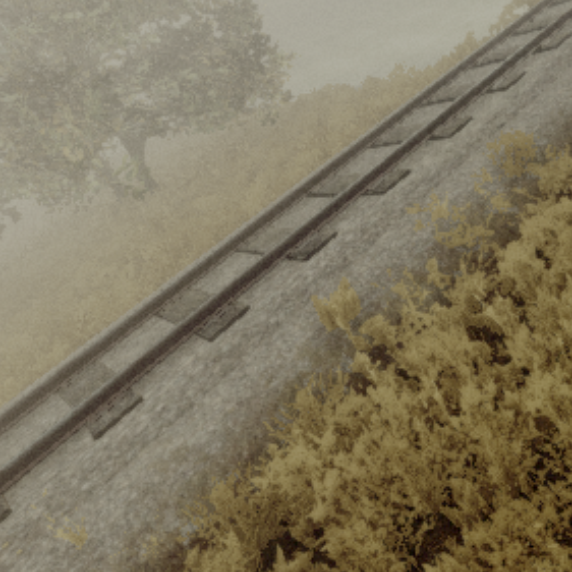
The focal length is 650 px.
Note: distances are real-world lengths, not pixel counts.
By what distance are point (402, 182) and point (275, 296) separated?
2281 mm

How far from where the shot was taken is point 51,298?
15.6 metres

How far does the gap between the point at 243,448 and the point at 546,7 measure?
10.8 metres

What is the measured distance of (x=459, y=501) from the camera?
14.2 ft

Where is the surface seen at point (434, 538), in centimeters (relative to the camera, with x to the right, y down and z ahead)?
(102, 163, 456)

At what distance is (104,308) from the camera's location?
11.6 m

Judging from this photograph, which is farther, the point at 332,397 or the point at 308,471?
the point at 332,397

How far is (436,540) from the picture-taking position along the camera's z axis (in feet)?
14.9

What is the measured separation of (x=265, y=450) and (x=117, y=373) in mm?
2367

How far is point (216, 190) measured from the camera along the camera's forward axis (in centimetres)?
1558

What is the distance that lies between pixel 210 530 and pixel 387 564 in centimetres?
139

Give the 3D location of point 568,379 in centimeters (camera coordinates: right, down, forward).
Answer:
(203, 66, 457)

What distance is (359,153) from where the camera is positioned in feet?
33.9

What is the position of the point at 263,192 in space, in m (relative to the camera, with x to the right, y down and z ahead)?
(-0.42, -2.00, 13.70)

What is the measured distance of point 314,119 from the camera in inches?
633

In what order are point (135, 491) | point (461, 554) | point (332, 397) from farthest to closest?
1. point (135, 491)
2. point (332, 397)
3. point (461, 554)

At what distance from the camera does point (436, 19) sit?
25351 mm

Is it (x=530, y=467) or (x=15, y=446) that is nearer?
(x=530, y=467)

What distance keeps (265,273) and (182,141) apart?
20.8 meters

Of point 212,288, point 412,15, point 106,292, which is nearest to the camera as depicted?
point 212,288

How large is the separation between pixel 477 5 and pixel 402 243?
20.2 m

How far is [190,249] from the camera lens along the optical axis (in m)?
12.9
